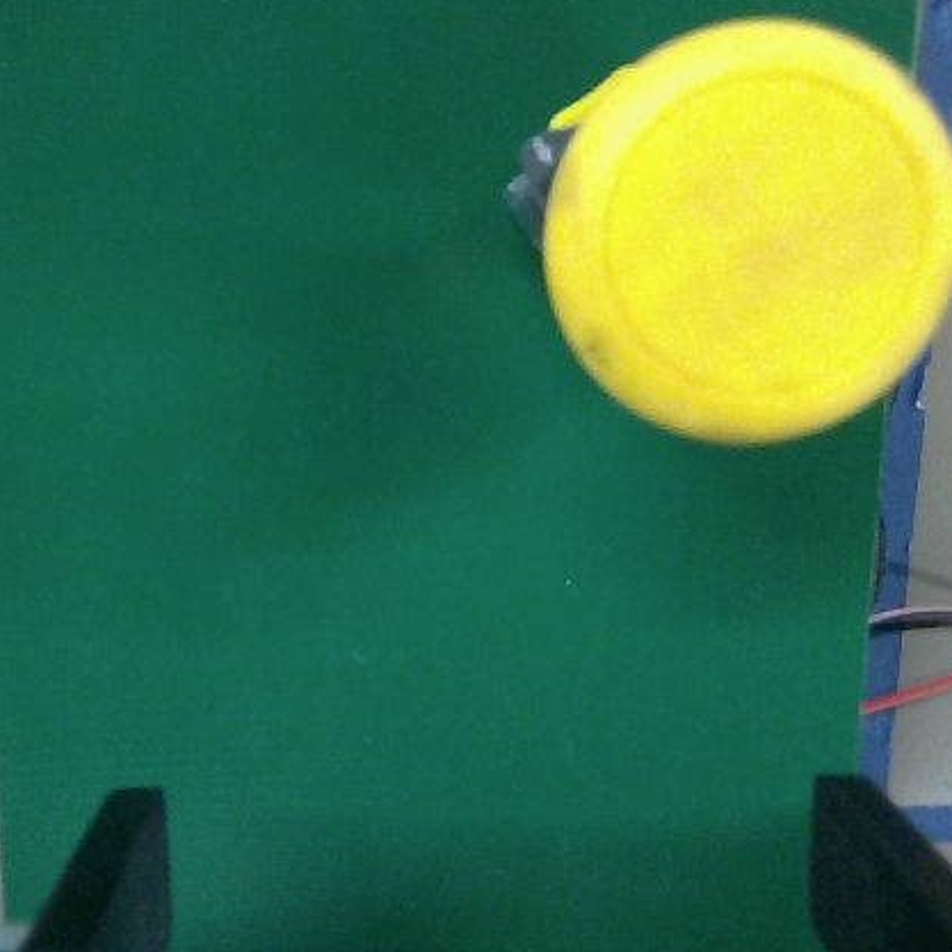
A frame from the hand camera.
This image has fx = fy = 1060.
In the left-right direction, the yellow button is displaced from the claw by 1.3 inches to the right.
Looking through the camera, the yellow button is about 5.4 inches away.
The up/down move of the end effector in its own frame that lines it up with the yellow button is 3.5 inches up.
